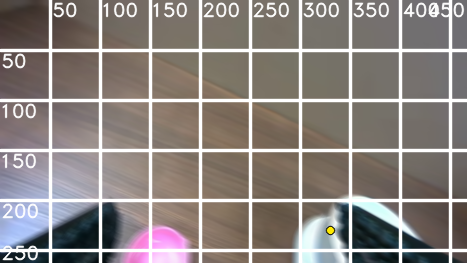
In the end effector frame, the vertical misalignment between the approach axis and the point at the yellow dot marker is 17.0 cm down.
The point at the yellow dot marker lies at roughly 29.8 cm from the camera.
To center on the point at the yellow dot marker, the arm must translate right.
